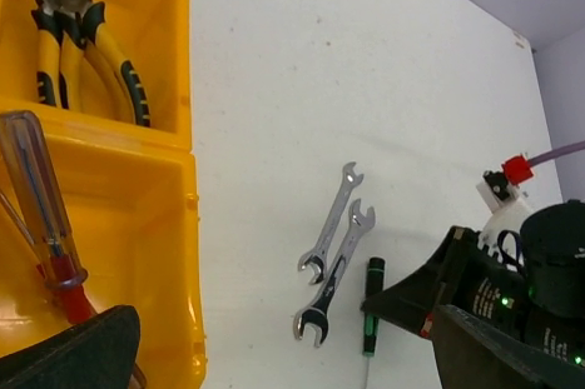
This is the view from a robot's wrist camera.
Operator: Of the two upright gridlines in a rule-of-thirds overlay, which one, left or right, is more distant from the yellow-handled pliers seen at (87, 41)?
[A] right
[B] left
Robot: A
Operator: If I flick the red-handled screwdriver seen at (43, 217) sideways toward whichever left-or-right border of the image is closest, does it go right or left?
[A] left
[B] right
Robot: A
